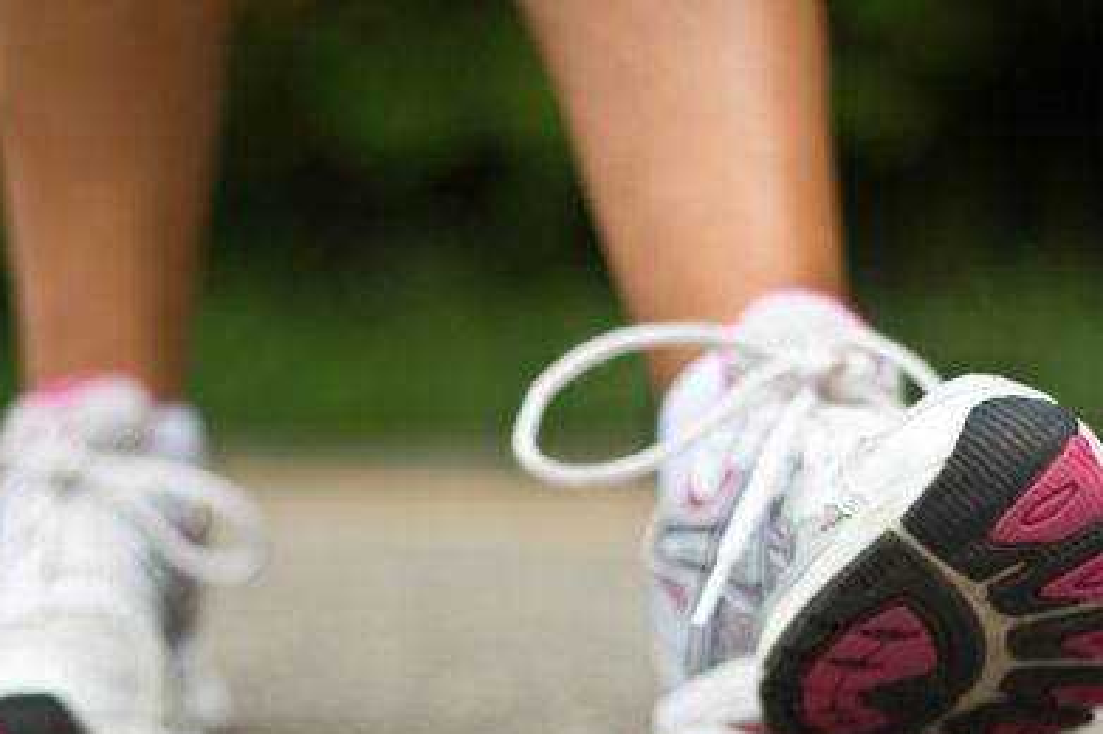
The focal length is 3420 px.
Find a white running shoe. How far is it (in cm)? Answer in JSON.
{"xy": [864, 563], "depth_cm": 86.1}
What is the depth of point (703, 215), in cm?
98.5
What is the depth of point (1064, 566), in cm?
84.8
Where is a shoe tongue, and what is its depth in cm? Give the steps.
Position in the image: (86, 413)
Opposite edges: (7, 413), (156, 410)
Size in the image = sqrt((156 - 7)^2 + (413 - 410)^2) = 149 px
Actual size: about 4.9 cm
Depth = focal length * actual size / size in the image = 3420 * 4.9 / 149 = 112.5 cm
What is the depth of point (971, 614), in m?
0.86
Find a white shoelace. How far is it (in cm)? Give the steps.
Position in the image: (757, 374)
Opposite edges: (514, 453), (932, 374)
Size in the image = sqrt((932 - 514)^2 + (453 - 374)^2) = 425 px
Actual size: about 11.9 cm
Depth = focal length * actual size / size in the image = 3420 * 11.9 / 425 = 95.8 cm
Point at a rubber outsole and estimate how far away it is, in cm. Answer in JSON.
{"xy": [977, 602], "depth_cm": 86.0}
